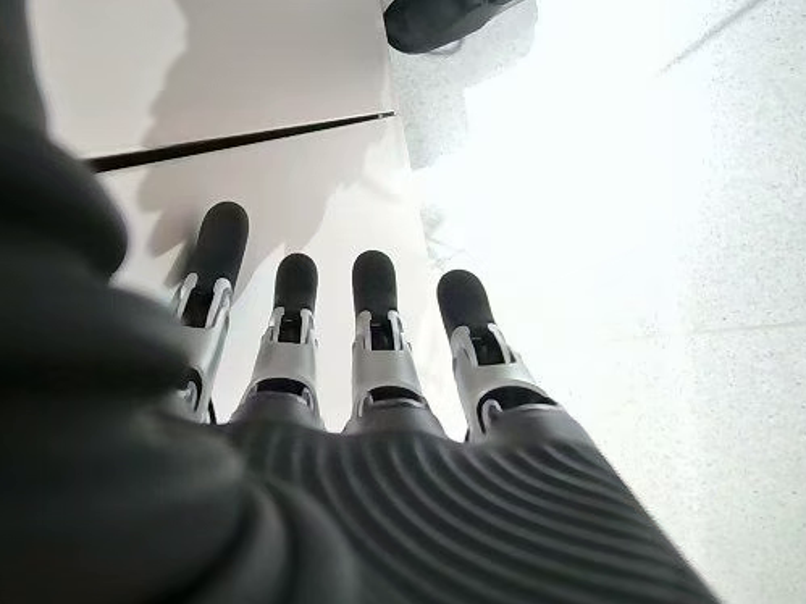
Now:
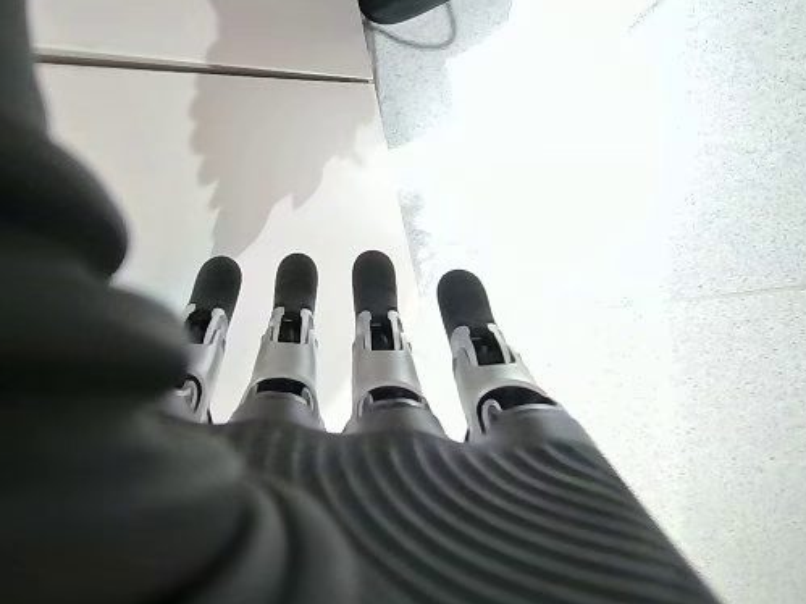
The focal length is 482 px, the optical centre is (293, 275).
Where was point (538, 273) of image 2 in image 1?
[560, 301]
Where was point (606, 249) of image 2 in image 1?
[629, 279]
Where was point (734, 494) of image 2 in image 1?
[755, 528]
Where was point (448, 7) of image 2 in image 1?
[473, 38]
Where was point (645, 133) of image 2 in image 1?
[669, 165]
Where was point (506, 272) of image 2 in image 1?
[527, 299]
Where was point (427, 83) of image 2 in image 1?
[450, 111]
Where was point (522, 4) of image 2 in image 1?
[547, 36]
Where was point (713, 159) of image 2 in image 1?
[738, 192]
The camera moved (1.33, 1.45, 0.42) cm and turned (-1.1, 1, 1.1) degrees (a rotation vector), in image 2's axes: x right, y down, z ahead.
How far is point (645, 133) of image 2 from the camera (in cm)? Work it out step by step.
Same point in image 1: (669, 165)
Lens distortion: small
Without the rotation = (669, 165) rotated by (1.1, -1, -1.1) degrees = (655, 150)
Shift in y = 150 - 133 = 17 px
Pixels from centre = 150 - 275 = -125 px
Depth = (focal length * move down - pixels from centre * move ahead) / shift = (482 * 1.45 - (-125) * 0.42) / 17 = (698.9 - (-52.5)) / 17 = 751.4 / 17 = 44.2 cm
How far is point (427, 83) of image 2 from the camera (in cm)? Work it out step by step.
Same point in image 1: (450, 111)
Lens distortion: small
Without the rotation = (450, 111) rotated by (1.1, -1, -1.1) degrees = (439, 99)
Shift in y = 99 - 83 = 16 px
Pixels from centre = 99 - 275 = -176 px
Depth = (focal length * move down - pixels from centre * move ahead) / shift = (482 * 1.45 - (-176) * 0.42) / 16 = (698.9 - (-73.92)) / 16 = 772.82 / 16 = 48.3 cm
